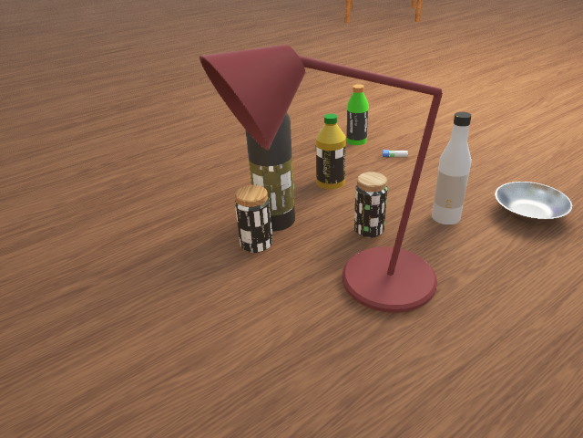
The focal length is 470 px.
### In three-dimensional space, how far apart are the bowl at (x=533, y=202) and the jar at (x=370, y=204)? Answer in a sentence.
They're about 40.0 cm apart.

### Tell me the distance between the surface at (x=354, y=262) and the surface at (x=365, y=258). Answer in a sentence.
The distance is about 2.4 cm.

### Check whether the distance from the camera to the bottle at (x=453, y=173) exceeds 200 cm. Answer yes or no.
No

### The surface at (x=479, y=73) or the jar at (x=370, y=204), which one's closer? Answer in a sentence.
Pretty sure it's the jar at (x=370, y=204).

### How far off is the bowl at (x=533, y=202) from whoever took this picture? Answer in a sentence.
Its depth is about 103.6 cm.

### What's the straight distance from the bottle at (x=453, y=173) over to the surface at (x=301, y=406)? Tell me briefly.
approx 53.6 cm

### Between the surface at (x=479, y=73) and the surface at (x=291, y=172), how far is it? Tell me briefly.
About 119.3 cm.

